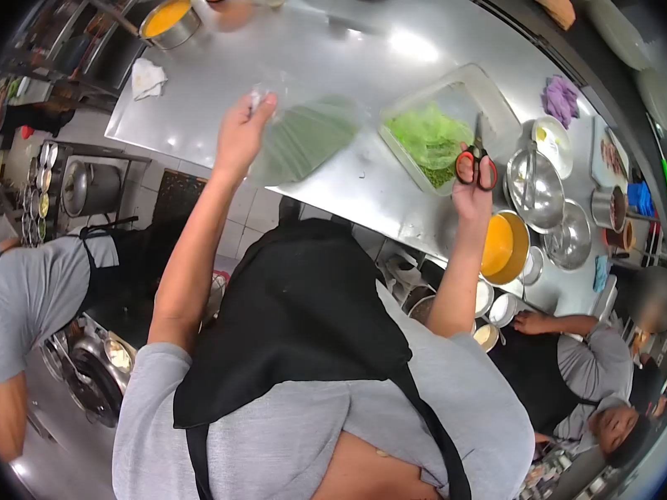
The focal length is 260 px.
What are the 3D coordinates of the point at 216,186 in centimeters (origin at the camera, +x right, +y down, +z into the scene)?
(-15.1, -8.2, 29.9)

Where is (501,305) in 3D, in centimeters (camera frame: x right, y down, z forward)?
(56.4, 18.6, 71.6)

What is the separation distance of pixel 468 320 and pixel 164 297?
0.515 m

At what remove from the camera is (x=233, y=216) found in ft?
4.743

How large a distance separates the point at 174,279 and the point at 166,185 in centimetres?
151.1

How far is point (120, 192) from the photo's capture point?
3.891 feet

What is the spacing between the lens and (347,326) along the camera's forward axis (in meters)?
0.244

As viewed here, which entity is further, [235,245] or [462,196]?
[235,245]

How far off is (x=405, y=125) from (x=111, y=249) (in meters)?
0.983

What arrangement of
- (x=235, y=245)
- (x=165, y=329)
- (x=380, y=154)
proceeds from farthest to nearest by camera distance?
(x=235, y=245), (x=380, y=154), (x=165, y=329)

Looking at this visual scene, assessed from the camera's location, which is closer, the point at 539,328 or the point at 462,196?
the point at 462,196

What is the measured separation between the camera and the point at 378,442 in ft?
0.468

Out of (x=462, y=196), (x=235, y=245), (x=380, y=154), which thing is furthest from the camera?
(x=235, y=245)

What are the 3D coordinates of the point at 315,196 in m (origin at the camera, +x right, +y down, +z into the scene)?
(-0.045, -0.135, 0.635)

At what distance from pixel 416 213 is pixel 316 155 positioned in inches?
12.15

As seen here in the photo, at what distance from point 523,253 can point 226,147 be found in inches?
29.74

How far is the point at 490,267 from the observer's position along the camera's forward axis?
67.0cm

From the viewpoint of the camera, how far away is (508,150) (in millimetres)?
606

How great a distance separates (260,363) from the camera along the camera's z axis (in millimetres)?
184

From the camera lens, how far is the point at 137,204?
147.4 cm

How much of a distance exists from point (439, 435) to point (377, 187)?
1.927ft

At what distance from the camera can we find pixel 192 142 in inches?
23.39
